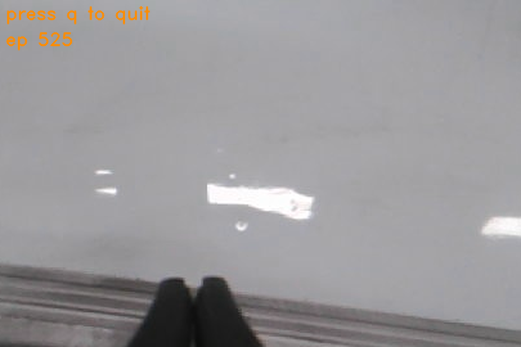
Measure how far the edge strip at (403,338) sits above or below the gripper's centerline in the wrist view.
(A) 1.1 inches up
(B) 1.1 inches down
B
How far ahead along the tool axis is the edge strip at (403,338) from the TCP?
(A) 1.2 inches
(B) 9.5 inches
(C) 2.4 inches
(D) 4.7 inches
A
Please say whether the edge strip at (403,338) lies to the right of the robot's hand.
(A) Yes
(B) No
A
